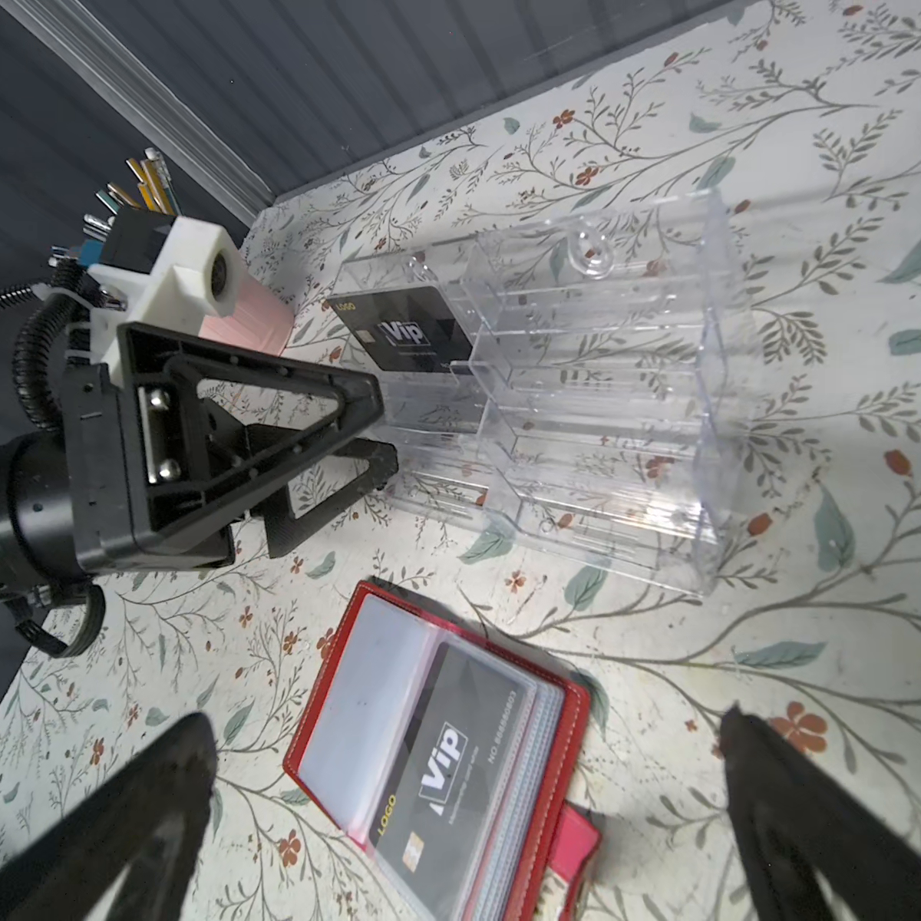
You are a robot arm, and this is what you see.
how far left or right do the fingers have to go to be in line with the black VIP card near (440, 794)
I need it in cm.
Close to 1.7 cm to the left.

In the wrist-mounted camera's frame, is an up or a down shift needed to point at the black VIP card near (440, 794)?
It has to go down to point at the black VIP card near (440, 794).

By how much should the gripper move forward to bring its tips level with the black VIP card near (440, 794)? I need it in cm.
About 7.4 cm, forward only.

